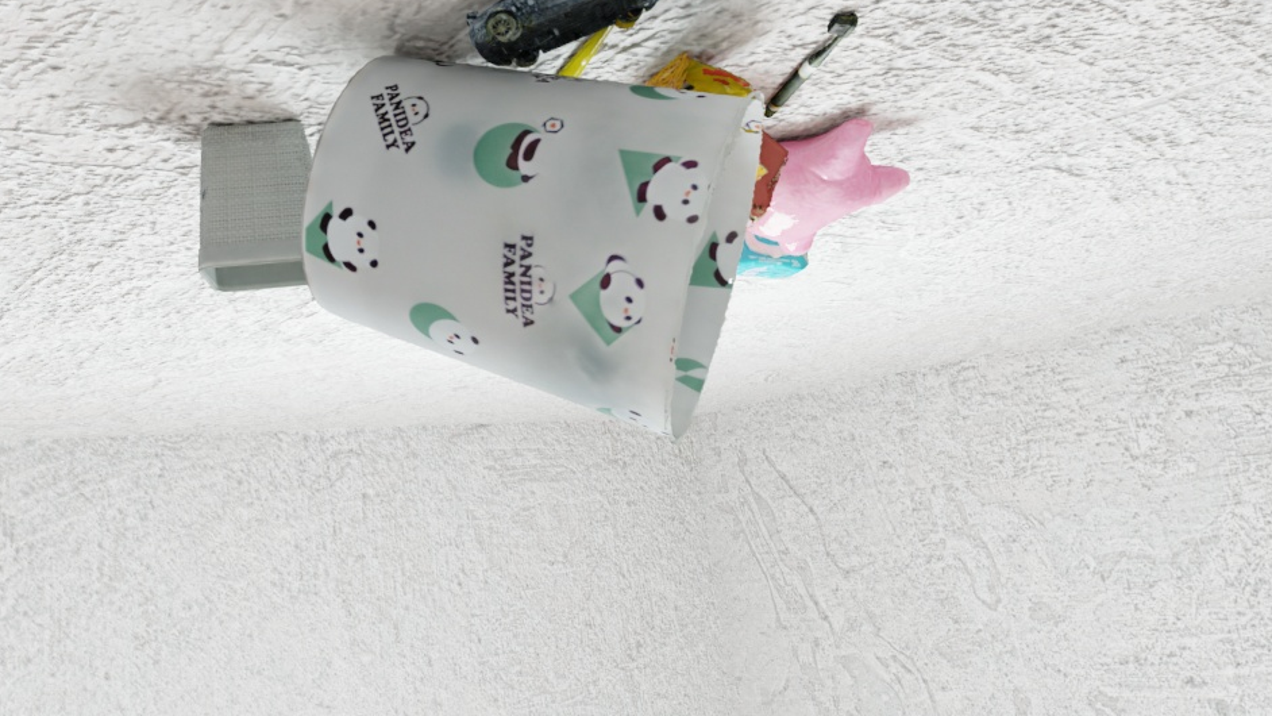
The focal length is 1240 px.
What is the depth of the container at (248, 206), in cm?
96.1
